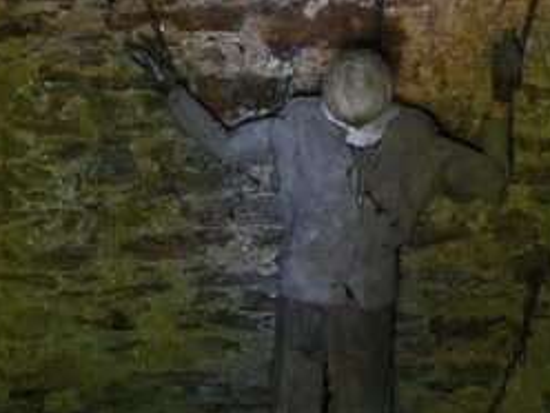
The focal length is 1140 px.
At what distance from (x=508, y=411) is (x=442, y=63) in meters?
1.37

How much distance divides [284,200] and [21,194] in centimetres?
93

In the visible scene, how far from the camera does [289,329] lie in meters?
3.83

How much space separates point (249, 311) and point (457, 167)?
939 millimetres

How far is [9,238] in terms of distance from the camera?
397 centimetres

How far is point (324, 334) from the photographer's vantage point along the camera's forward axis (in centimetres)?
380

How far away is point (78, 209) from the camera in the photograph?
12.9 ft

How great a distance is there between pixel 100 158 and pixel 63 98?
0.24 metres

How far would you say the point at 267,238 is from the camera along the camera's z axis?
13.1 feet

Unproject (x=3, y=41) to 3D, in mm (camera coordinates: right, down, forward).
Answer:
(-874, -529, 3700)

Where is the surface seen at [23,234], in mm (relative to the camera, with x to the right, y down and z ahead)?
(-878, 97, 3964)

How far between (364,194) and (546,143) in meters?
0.69

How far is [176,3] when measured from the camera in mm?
3639

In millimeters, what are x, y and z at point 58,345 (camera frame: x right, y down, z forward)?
(-791, 506, 4131)

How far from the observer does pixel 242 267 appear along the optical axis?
4021 mm

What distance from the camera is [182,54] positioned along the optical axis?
3716 mm

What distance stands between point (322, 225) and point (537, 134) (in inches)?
31.3

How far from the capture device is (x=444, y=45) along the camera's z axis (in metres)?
3.69
